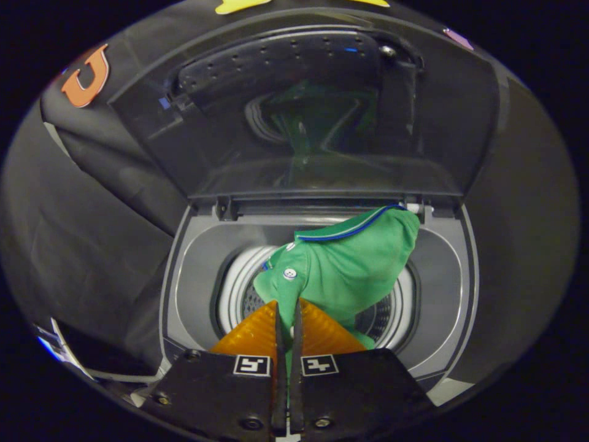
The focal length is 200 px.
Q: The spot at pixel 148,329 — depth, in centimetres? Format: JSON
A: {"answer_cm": 67.1}
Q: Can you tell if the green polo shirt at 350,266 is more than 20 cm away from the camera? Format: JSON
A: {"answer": false}
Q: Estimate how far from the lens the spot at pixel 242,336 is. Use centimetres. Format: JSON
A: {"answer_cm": 8.6}
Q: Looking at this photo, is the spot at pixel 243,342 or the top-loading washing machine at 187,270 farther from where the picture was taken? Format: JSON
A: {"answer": "top-loading washing machine at 187,270"}
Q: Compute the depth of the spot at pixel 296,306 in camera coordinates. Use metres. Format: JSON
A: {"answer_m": 0.127}
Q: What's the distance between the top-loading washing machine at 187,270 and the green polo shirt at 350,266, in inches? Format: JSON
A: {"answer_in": 7.7}
